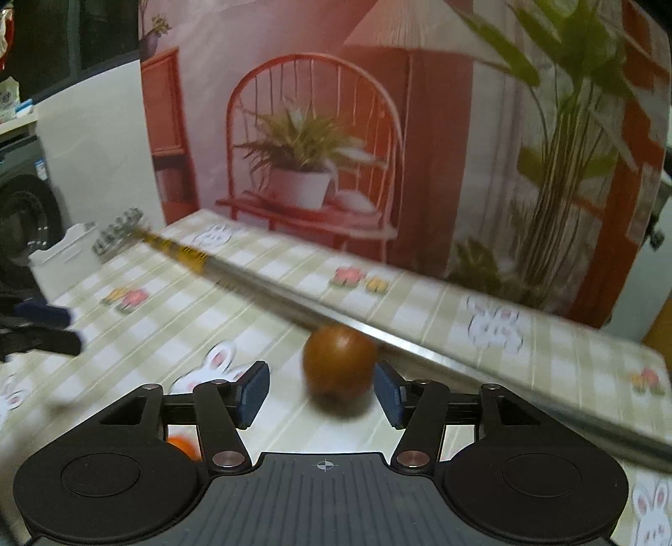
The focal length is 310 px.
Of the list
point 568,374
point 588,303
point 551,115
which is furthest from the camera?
point 588,303

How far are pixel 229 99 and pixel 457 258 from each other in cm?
60.3

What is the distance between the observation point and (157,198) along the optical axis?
3.010 ft

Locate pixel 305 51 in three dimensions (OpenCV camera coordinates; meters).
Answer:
(-0.034, -0.459, 0.465)

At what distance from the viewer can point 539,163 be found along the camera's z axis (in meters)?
0.405

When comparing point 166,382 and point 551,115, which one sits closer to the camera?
point 166,382

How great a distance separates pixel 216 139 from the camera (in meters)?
0.667

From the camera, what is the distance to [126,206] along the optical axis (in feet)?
3.706

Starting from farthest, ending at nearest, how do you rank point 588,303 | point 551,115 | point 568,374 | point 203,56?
point 203,56, point 588,303, point 551,115, point 568,374

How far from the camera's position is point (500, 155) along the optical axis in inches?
17.11

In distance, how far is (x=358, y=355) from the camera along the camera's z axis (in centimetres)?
24.6

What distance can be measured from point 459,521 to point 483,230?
22.92 inches

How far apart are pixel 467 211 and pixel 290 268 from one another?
34.2cm

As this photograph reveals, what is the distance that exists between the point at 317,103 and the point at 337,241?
0.302 m

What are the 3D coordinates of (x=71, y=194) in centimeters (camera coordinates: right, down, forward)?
(-120.6, -47.4, 108.6)

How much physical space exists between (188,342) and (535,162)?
58.5 centimetres

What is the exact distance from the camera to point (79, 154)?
39.31 inches

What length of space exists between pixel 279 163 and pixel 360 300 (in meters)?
0.411

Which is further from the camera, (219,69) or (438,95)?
(219,69)

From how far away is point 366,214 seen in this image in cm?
62.5

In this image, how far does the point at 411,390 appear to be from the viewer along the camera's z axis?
0.303 ft

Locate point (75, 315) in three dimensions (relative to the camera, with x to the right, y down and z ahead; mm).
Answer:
(-369, 32, 360)
